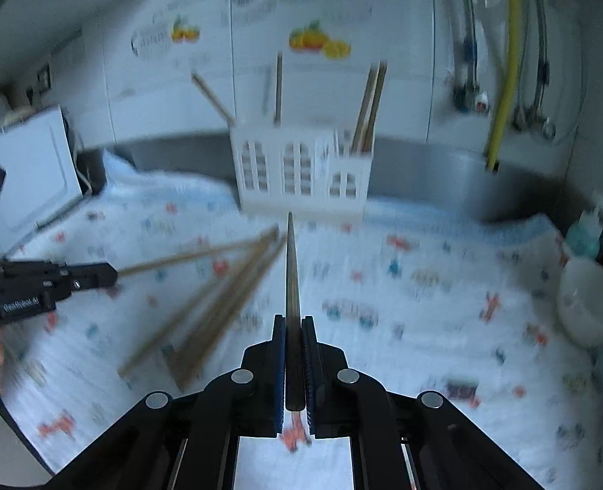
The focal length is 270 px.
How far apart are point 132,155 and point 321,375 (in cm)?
61.5

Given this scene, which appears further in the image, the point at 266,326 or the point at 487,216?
the point at 487,216

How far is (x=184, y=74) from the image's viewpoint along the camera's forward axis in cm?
40.5

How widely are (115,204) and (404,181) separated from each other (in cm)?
55.8

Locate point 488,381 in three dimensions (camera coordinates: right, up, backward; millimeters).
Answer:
(171, -120, -182)

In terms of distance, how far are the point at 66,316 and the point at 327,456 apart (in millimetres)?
321

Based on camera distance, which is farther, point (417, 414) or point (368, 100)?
point (368, 100)

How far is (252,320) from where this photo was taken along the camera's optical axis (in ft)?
0.82

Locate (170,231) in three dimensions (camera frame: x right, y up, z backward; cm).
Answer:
(-19.7, 2.1, -38.1)

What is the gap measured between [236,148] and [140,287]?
0.22m

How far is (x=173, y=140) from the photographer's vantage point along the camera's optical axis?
46.9 centimetres

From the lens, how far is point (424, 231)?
15.15 inches

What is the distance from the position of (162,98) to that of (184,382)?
0.51 metres

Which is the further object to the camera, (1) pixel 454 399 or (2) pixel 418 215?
(2) pixel 418 215

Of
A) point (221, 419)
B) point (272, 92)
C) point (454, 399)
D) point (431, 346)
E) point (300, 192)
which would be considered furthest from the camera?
point (272, 92)

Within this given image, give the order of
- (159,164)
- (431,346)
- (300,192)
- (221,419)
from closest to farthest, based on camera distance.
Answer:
(221,419), (431,346), (300,192), (159,164)

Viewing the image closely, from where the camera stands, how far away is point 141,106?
0.45 meters

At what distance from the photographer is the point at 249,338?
0.763 ft

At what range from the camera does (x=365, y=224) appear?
39.6 cm

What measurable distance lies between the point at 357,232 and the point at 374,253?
50mm

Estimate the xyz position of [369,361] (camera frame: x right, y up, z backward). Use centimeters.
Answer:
(5.9, -9.8, -21.3)

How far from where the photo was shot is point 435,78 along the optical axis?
1.107 ft

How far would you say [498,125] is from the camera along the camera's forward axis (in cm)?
33.3
